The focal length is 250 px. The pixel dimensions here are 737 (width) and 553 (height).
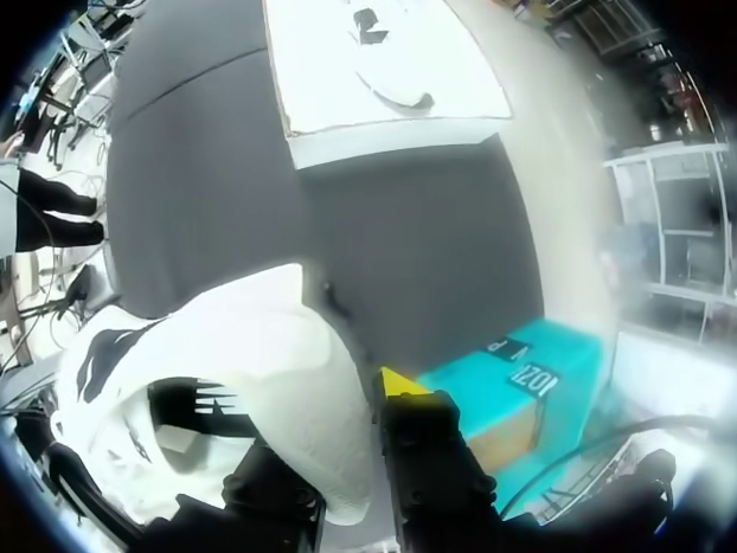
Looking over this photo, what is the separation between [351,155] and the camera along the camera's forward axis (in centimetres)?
30.2

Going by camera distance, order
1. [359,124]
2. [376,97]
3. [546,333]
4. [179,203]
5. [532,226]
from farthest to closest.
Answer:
[532,226] > [546,333] > [376,97] > [179,203] > [359,124]

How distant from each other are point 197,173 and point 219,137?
0.061 metres

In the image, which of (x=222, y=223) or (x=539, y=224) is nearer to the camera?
(x=222, y=223)

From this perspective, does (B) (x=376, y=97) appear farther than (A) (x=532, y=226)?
No

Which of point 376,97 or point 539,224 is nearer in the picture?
point 376,97

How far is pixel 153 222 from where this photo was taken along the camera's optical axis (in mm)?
267

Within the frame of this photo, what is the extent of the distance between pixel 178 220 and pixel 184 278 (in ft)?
0.277

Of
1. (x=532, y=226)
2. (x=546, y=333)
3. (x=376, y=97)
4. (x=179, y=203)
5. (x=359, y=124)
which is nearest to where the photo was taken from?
(x=359, y=124)

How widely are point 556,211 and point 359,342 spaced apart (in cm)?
36.9

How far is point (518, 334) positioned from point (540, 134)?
0.334m

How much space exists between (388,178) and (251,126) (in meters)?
0.212

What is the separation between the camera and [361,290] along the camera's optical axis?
330mm

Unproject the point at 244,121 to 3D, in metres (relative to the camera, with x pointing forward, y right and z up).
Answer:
(0.278, -0.178, 0.224)

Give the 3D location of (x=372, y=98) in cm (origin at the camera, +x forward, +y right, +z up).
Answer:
(30.2, 0.7, 26.2)

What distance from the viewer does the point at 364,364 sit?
0.333 metres

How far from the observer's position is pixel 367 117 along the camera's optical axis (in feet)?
1.005

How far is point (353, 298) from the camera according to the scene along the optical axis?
0.329 m

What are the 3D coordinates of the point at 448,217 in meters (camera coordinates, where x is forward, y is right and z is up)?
(0.341, 0.115, 0.085)

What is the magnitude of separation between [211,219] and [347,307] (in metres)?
0.224

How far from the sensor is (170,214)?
10.73 inches

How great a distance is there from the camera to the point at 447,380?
0.319 metres

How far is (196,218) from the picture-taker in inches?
11.08
